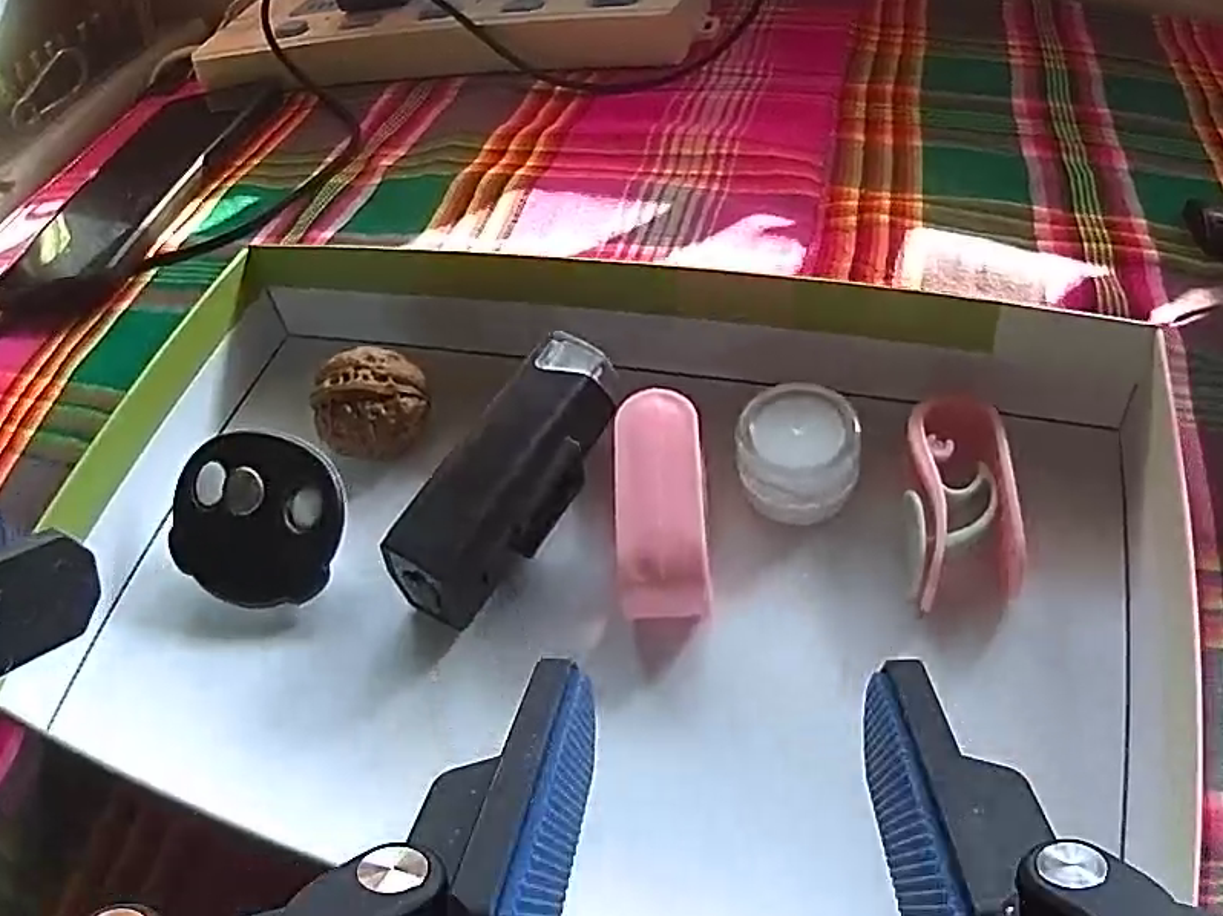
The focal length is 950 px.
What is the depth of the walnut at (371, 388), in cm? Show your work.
True span ≈ 2.7 cm
Endpoints: (360, 458), (379, 346)
Span in the image = √((379 − 360)² + (458 − 346)²) = 114 px
Distance = focal length × true span / span in the image = 950 × 2.7 / 114 = 22.5 cm
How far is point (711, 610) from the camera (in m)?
0.195
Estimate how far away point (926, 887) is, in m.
0.082
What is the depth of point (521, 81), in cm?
36.9
